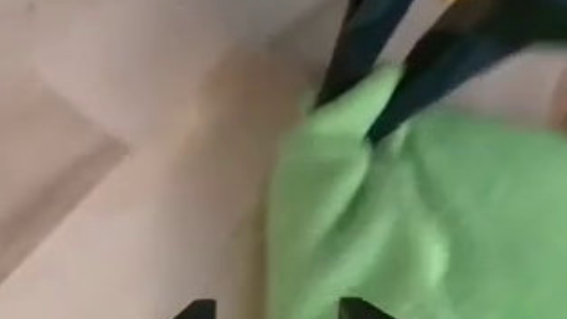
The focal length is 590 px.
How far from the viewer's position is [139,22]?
20.2 cm

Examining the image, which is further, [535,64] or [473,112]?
[535,64]

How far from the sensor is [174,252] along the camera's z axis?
0.165 meters

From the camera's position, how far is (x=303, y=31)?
9.13 inches

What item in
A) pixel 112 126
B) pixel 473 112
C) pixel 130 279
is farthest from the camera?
pixel 473 112

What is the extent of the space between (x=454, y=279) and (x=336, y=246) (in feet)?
0.148

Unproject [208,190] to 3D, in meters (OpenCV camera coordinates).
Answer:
(-0.023, 0.010, 0.181)

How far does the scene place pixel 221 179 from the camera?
184 millimetres

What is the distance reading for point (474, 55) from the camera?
190 millimetres

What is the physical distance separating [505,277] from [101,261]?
134mm

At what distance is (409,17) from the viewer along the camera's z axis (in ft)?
0.857

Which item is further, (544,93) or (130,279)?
(544,93)

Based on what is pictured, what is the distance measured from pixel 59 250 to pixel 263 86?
0.092 metres

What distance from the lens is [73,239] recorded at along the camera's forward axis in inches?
6.11

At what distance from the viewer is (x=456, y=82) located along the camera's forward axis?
196mm

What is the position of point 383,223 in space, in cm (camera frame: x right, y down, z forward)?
(3.1, 2.1, 19.1)

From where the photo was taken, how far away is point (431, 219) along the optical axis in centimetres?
20.3

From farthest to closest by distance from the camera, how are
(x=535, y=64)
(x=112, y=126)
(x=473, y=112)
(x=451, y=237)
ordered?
(x=535, y=64), (x=473, y=112), (x=451, y=237), (x=112, y=126)

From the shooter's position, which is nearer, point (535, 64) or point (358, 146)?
point (358, 146)

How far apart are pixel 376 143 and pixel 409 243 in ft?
0.120

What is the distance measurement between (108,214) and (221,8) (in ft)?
0.309

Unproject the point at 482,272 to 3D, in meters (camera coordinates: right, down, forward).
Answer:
(0.065, 0.038, 0.202)

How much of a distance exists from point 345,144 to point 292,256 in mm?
44
